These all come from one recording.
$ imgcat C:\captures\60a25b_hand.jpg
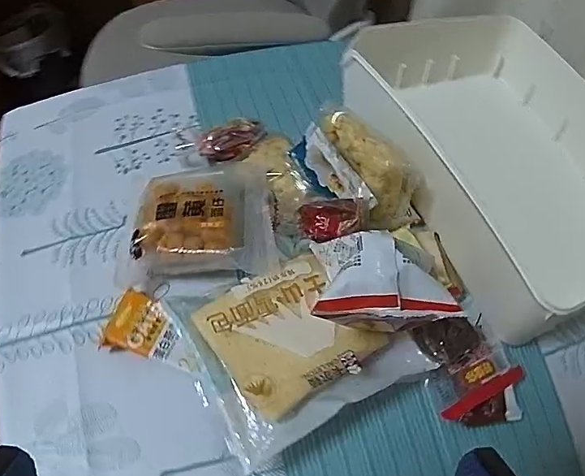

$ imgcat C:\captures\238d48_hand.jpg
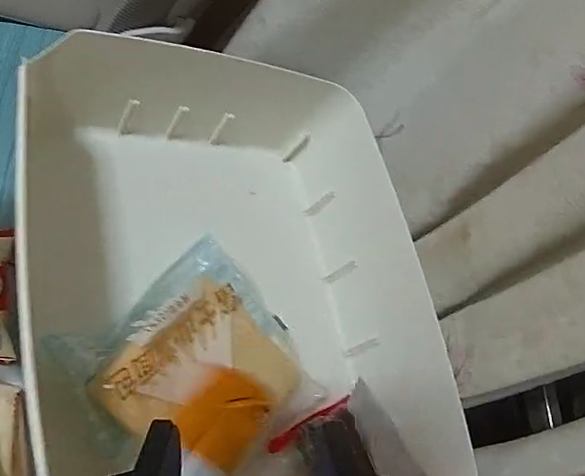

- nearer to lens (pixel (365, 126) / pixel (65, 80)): pixel (65, 80)
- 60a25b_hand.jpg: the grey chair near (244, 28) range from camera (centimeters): 57
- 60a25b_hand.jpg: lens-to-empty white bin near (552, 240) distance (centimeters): 45
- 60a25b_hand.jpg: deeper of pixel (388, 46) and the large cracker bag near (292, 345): pixel (388, 46)
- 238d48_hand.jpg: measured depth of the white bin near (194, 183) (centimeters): 37
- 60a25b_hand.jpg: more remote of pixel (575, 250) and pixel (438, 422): pixel (575, 250)
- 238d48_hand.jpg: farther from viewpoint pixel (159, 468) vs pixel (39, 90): pixel (39, 90)
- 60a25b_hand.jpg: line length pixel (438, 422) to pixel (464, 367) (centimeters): 5
